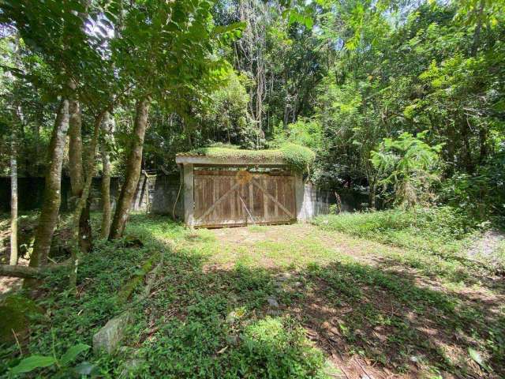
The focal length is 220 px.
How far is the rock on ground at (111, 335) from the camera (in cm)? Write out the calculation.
Opposite edges: (93, 349), (129, 314)
Actual size: about 37.6 cm
Size in pixels = sqrt((129 - 93)^2 + (349 - 314)^2) = 50 px
Distance = focal length * actual size / size in pixels = 220 * 37.6 / 50 = 165.4 cm
